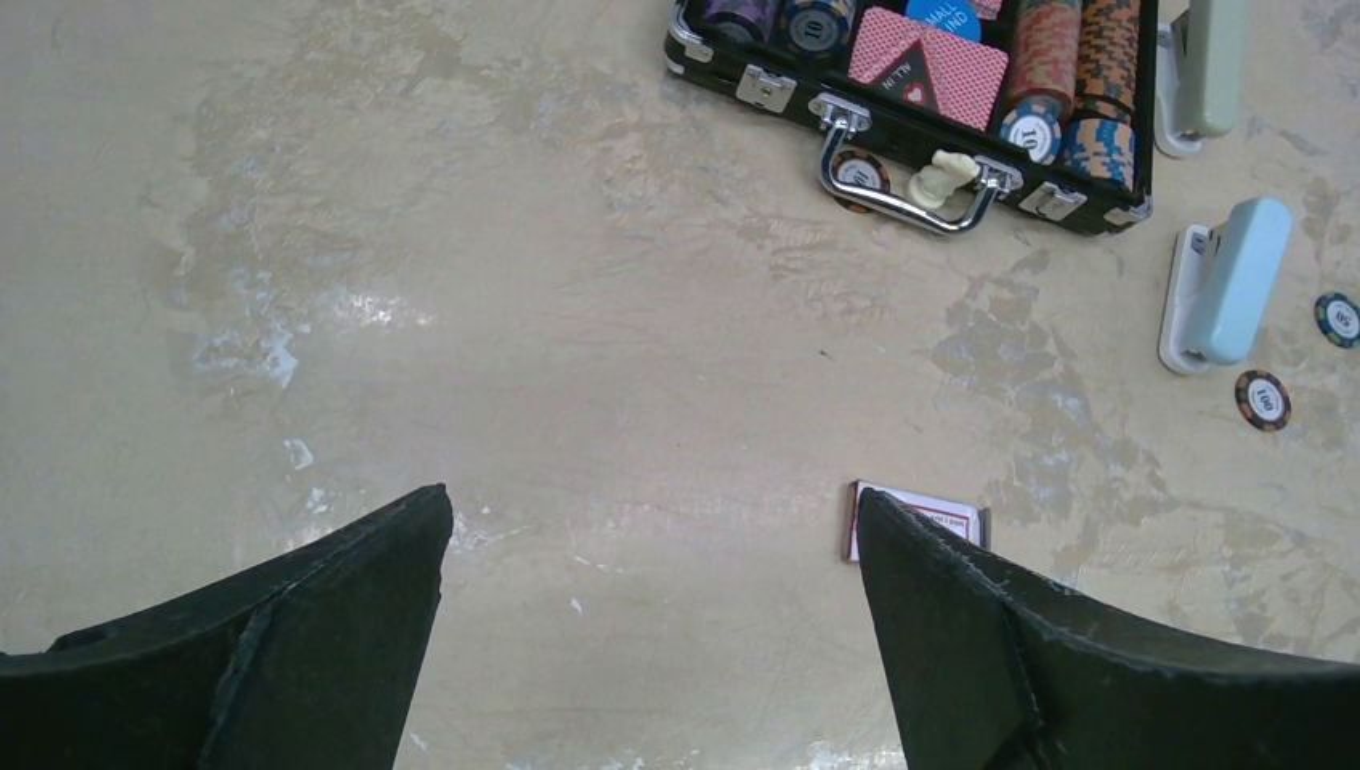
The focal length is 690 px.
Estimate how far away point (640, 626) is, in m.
0.313
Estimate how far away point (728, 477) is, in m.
0.340
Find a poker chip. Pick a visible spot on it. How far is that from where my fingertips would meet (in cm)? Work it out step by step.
Where the fingertips would meet: at (653, 504), depth ≈ 14.8 cm
Poker chip: at (1258, 392), depth ≈ 43.0 cm
Forward = object depth - fingertip depth = 43.0 - 14.8 = 28.2 cm
Right of the fingertips ≈ 36.6 cm
Down from the fingertips ≈ -2.3 cm
Distance = sqrt(forward^2 + right^2 + down^2) = sqrt(28.2^2 + 36.6^2 + (-2.3)^2) = 46.3 cm
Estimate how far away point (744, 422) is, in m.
0.350
